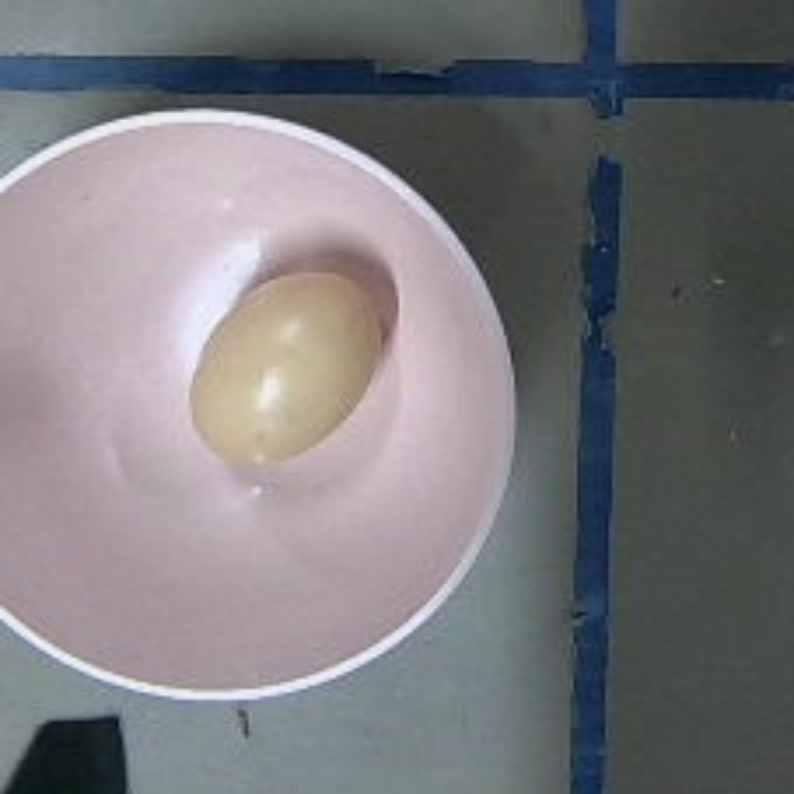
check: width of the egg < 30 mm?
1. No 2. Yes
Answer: 1
